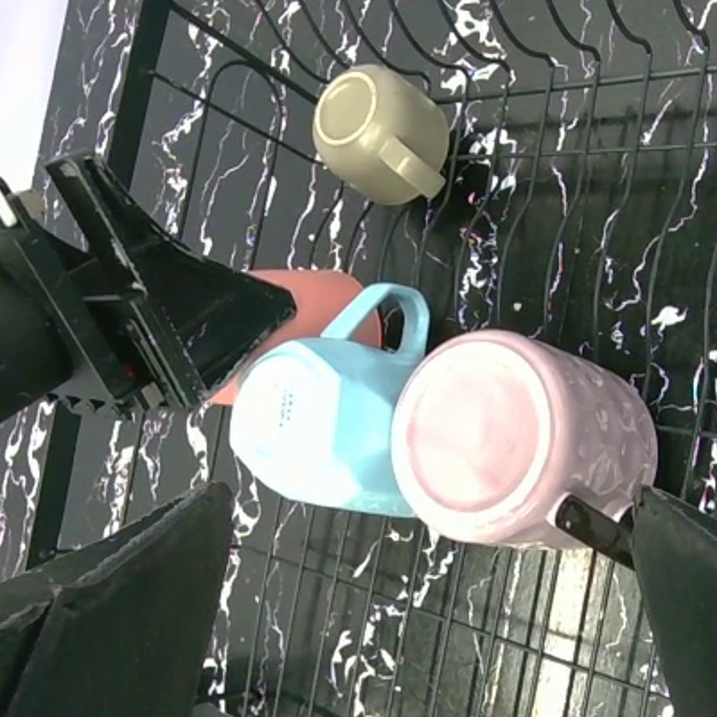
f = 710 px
### 10 centimeters: is the mug at (509, 424) wider than that? Answer in JSON.
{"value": false}

### What is the longest dimension of the mug at (509, 424) in cm? Answer in JSON.
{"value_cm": 11.7}

### depth of the light blue cup at (313, 407)
Answer in cm. Answer in JSON.
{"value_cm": 28.4}

### How far does the camera sit from the coral pink cup at (322, 293) in cm? Answer in JSON.
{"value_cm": 36.2}

